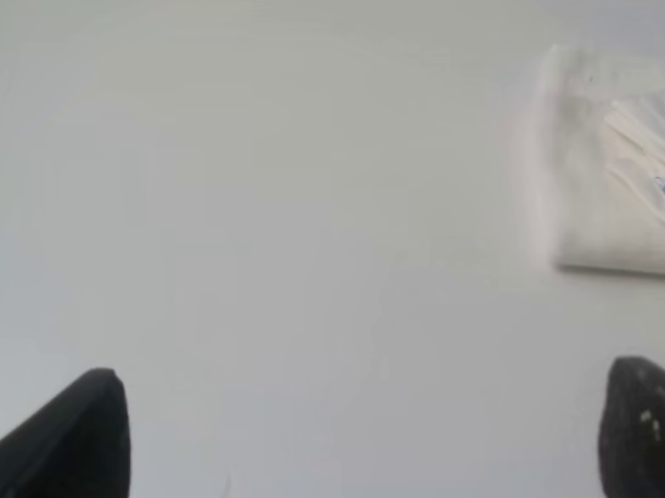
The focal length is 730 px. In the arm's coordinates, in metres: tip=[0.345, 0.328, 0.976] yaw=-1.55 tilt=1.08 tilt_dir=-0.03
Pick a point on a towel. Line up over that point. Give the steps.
Towel: pixel (624, 177)
Spot straight below the gripper: below the picture
Offset right in the picture ≈ 0.205 m
Offset up in the picture ≈ 0.260 m
Picture right, in the arm's axes = (cos(yaw), sin(yaw)) = (cos(-1.55), sin(-1.55)) = (0.021, -1.000)
Picture up, in the arm's axes = (-sin(yaw), cos(yaw)) = (1.000, 0.021)
Move = offset right × picture right + offset up × picture up = 0.205 × (0.021, -1.000) + 0.260 × (1.000, 0.021) = (0.264, -0.200) m
New position = tip + move = (0.345, 0.328) + (0.264, -0.200) = (0.609, 0.128) m
Length of the move = √(0.264² + (-0.200)²) = 0.331 m
Already lined up (within 0.02 m)? 0.331 ≥ 0.02, so no
